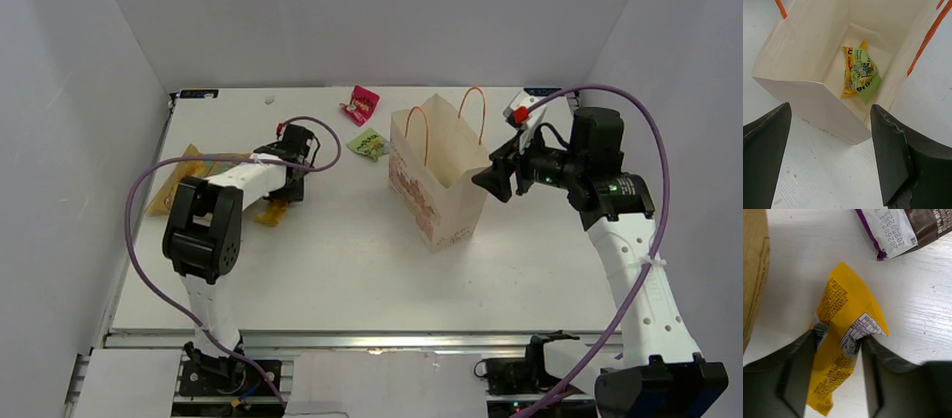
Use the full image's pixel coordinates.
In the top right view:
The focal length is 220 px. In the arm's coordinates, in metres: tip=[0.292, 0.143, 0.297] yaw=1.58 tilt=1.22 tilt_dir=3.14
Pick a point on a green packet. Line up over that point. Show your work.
Green packet: pixel (860, 74)
Where the gripper would land: (830, 141)
Offset right in the picture ≈ 0.054 m
Offset up in the picture ≈ 0.118 m
Picture right, in the arm's axes = (cos(yaw), sin(yaw)) = (cos(1.58), sin(1.58)) = (-0.009, 1.000)
Picture up, in the arm's axes = (-sin(yaw), cos(yaw)) = (-1.000, -0.009)
Move = offset right · picture right + offset up · picture up = 0.054 · (-0.009, 1.000) + 0.118 · (-1.000, -0.009) = (-0.118, 0.053) m
Goal = tip + move = (0.292, 0.143) + (-0.118, 0.053) = (0.174, 0.196) m
Length of the move = √((-0.118)² + 0.053²) = 0.129 m
Lined up already (within 0.02 m)? 0.129 ≥ 0.02, so no
